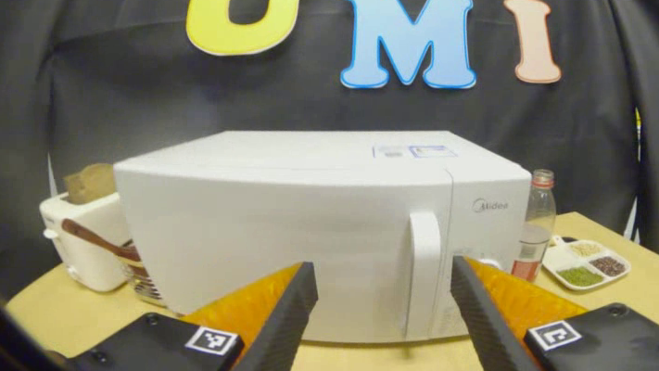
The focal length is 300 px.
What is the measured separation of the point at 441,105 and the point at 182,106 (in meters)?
0.649

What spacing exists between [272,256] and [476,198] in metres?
0.194

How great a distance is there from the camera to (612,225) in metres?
0.701

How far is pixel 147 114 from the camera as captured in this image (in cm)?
63.3

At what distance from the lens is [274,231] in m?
0.267

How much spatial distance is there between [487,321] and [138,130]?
0.804 metres

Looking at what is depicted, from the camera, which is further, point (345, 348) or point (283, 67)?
point (283, 67)

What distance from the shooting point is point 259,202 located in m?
0.261

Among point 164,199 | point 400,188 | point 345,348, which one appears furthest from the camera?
point 345,348

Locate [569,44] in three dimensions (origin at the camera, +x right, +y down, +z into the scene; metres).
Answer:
(0.759, -0.478, 0.606)

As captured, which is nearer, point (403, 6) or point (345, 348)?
point (345, 348)

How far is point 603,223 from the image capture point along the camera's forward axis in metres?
0.706

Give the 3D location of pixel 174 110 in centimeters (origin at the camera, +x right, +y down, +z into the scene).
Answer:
(-38.9, -18.4, 63.9)

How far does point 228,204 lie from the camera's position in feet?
0.873

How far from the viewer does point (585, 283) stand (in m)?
0.348

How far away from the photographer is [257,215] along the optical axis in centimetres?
26.5

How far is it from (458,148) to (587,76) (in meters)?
0.781

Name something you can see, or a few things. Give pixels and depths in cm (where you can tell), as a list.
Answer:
- white toaster [82,243]
- small bottle [536,224]: 32.6 cm
- white microwave [287,229]: 26.4 cm
